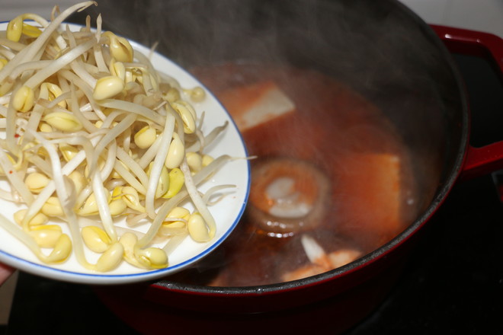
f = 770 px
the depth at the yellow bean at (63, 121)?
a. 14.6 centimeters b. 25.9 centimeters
b
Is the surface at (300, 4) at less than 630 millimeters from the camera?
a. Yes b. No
a
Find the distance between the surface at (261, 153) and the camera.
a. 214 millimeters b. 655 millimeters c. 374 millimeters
c
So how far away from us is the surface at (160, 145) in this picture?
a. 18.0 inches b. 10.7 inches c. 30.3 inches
b
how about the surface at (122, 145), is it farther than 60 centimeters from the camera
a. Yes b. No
b
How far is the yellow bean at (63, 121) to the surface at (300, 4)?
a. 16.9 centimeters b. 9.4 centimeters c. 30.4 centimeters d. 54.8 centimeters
a
